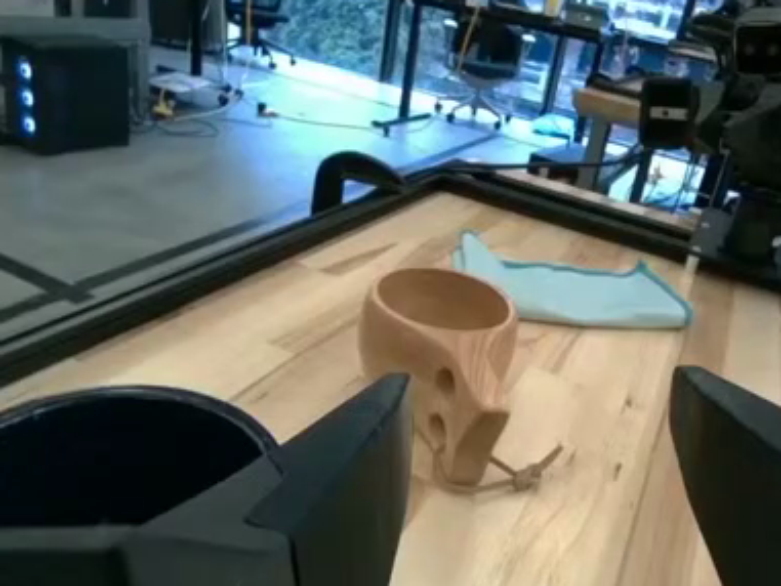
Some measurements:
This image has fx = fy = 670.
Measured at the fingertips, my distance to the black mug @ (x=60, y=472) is 7.6 inches.
